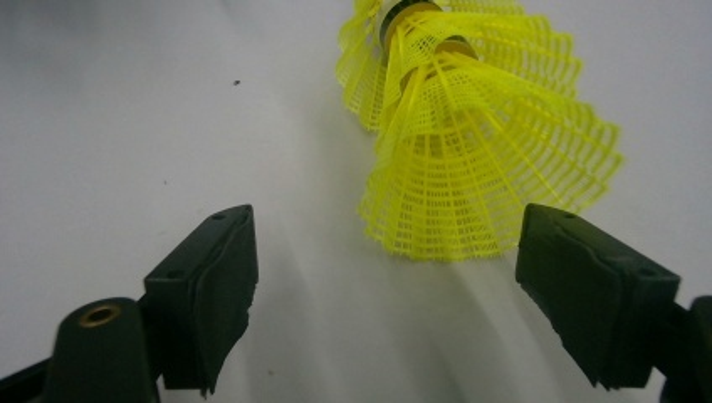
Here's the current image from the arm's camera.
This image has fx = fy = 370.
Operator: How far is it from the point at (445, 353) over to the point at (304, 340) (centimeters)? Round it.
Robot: 4
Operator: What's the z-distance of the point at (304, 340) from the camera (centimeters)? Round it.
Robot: 10
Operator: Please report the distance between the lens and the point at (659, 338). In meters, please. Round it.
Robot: 0.06
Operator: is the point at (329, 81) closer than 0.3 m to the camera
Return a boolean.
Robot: True
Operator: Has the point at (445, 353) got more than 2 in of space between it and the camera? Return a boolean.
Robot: True
